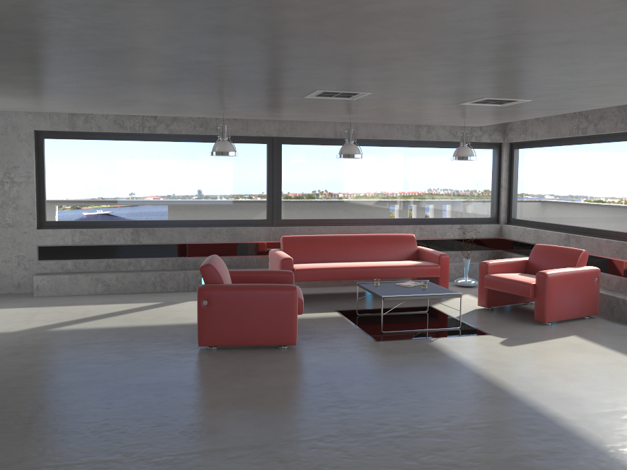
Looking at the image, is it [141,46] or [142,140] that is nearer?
[141,46]

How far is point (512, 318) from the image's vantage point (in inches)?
314

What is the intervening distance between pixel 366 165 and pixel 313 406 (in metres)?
6.39

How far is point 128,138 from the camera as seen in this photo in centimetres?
957

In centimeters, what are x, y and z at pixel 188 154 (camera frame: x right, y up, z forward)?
(-202, 131, 987)

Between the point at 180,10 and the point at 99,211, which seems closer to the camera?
the point at 180,10

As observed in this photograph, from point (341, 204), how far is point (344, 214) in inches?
7.6

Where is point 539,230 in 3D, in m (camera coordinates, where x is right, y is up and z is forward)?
(3.74, 0.07, 10.09)

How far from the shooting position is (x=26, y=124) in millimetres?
9112

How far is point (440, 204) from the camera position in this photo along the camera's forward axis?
11.0m

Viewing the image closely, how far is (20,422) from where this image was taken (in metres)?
4.49

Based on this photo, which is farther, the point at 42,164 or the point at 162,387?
the point at 42,164

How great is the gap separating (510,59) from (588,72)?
882mm

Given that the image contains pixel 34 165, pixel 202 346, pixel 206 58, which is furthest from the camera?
pixel 34 165

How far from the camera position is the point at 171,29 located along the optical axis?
3489 mm

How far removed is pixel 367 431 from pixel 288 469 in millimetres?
791

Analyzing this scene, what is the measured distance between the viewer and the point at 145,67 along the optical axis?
4709 mm

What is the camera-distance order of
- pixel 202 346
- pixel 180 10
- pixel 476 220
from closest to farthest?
pixel 180 10 → pixel 202 346 → pixel 476 220

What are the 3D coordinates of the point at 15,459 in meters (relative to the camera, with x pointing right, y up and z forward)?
(-1.89, -1.43, 3.91)

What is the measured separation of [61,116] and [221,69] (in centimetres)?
544

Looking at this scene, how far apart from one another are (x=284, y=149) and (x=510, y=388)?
6073mm

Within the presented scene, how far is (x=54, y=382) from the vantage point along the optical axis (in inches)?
211

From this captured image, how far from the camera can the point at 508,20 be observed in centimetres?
319
